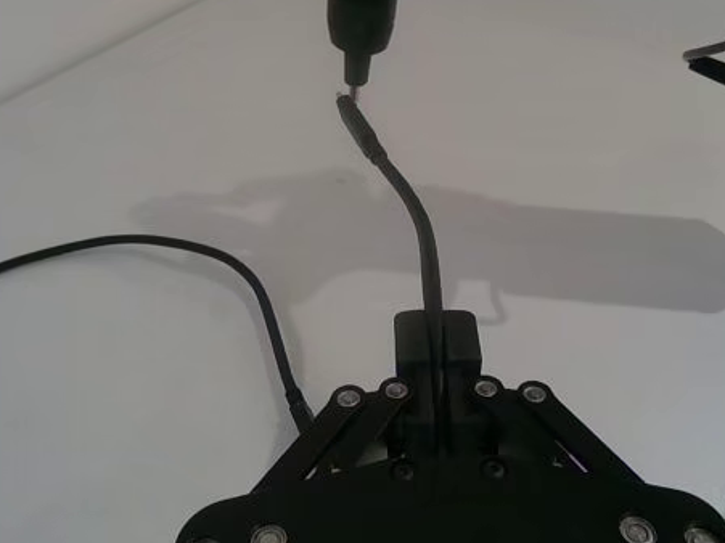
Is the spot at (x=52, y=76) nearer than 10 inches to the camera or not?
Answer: no
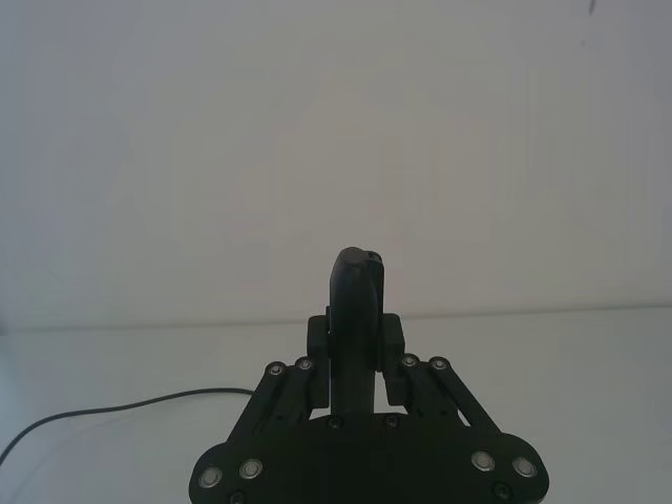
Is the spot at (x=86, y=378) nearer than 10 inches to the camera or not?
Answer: no
